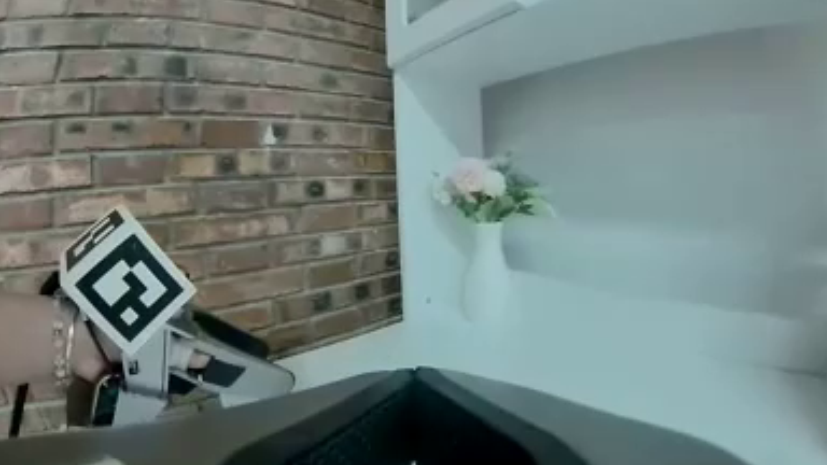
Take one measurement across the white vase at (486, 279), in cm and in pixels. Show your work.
Physical size ≈ 19.3 cm
Edges: (481, 320), (495, 222)
Size in pixels = √((495 − 481)² + (320 − 222)²) = 99 px
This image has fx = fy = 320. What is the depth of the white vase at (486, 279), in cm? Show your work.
Depth = focal length × physical size / size in pixels = 320 × 19.3 / 99 = 62.4 cm
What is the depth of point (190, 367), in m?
0.200
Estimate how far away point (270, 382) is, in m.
0.246
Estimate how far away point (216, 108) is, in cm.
51.3
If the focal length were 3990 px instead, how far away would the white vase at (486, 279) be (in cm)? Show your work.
Depth = focal length × physical size / size in pixels = 3990 × 19.3 / 99 = 777.8 cm
